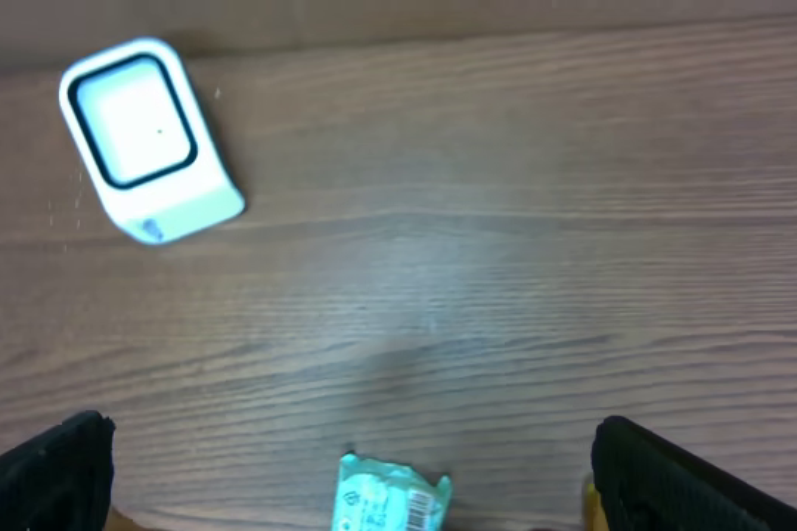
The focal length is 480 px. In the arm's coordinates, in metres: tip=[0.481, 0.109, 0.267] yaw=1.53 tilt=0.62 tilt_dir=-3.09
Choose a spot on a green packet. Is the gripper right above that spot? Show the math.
Green packet: at (387, 499)
Going straight down, the gripper lands at: (388, 377)
Error right in the image ~ -0.001 m
Error up in the image ~ -0.080 m
Image right, in the arm's axes = (cos(yaw), sin(yaw)) = (cos(1.53), sin(1.53)) = (0.041, 0.999)
Image up, in the arm's axes = (-sin(yaw), cos(yaw)) = (-0.999, 0.041)
Move = error right * image right + error up * image up = -0.001 * (0.041, 0.999) + (-0.080) * (-0.999, 0.041) = (0.080, -0.004) m
New position = tip + move = (0.481, 0.109) + (0.080, -0.004) = (0.561, 0.105) m
Distance to move = sqrt(0.080**2 + (-0.004)**2) = 0.080 m
Lined up (within 0.02 m)? 0.080 >= 0.02, so no
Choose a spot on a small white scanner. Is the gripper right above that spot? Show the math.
Small white scanner: at (167, 192)
Going straight down, the gripper lands at: (388, 377)
Error right in the image ~ -0.155 m
Error up in the image ~ 0.128 m
Image right, in the arm's axes = (cos(yaw), sin(yaw)) = (cos(1.53), sin(1.53)) = (0.041, 0.999)
Image up, in the arm's axes = (-sin(yaw), cos(yaw)) = (-0.999, 0.041)
Move = error right * image right + error up * image up = -0.155 * (0.041, 0.999) + 0.128 * (-0.999, 0.041) = (-0.134, -0.150) m
New position = tip + move = (0.481, 0.109) + (-0.134, -0.150) = (0.347, -0.041) m
Distance to move = sqrt((-0.134)**2 + (-0.150)**2) = 0.201 m
Lined up (within 0.02 m)? 0.201 >= 0.02, so no
